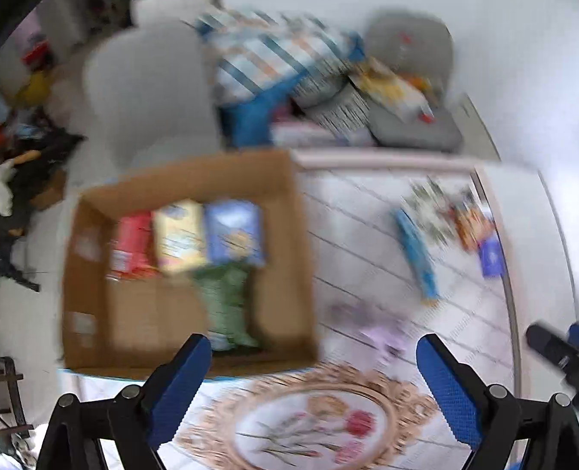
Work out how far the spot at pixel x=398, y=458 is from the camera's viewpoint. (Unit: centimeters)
26.9 cm
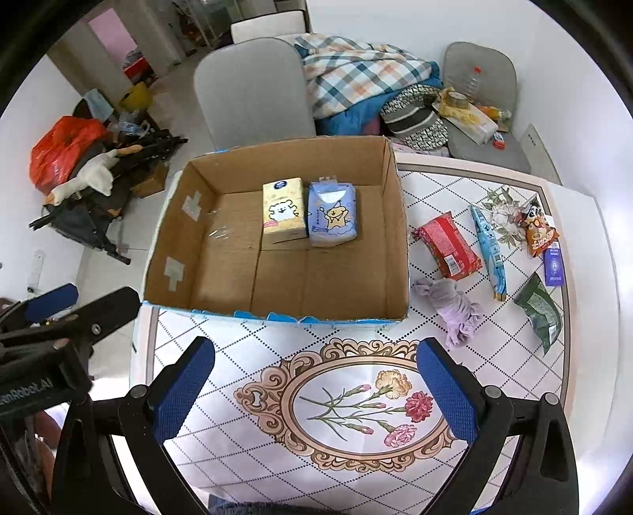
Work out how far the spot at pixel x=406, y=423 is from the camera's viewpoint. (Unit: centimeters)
29.0 cm
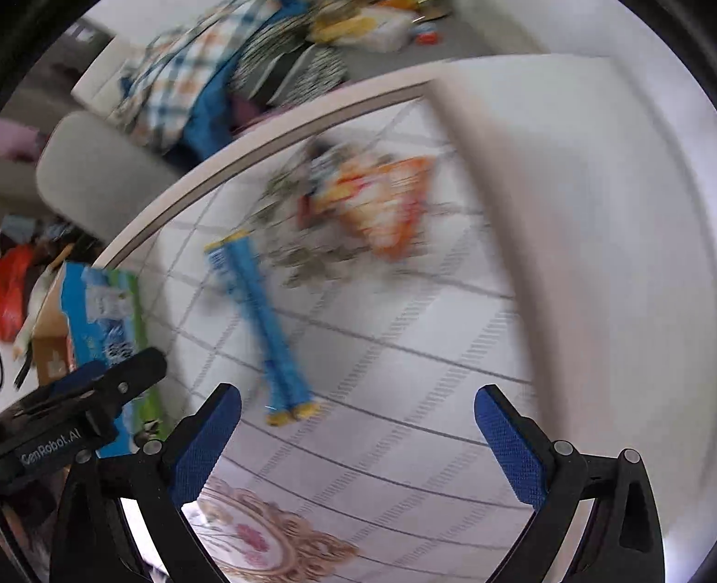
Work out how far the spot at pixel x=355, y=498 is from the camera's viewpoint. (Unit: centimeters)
21.3 cm
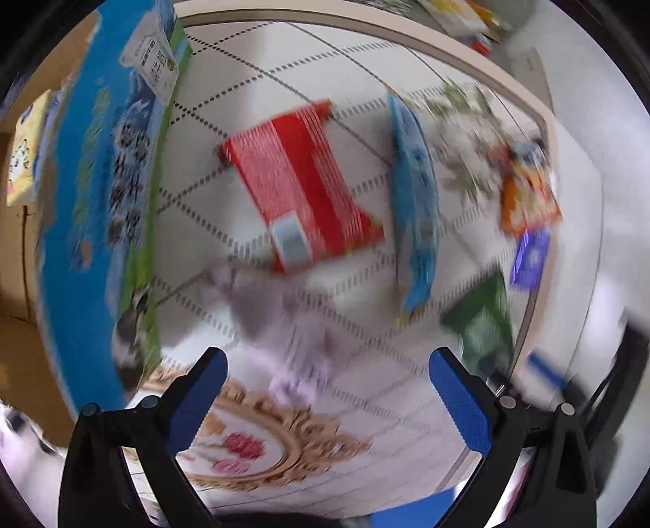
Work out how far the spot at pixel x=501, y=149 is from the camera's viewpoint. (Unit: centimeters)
15.8 cm
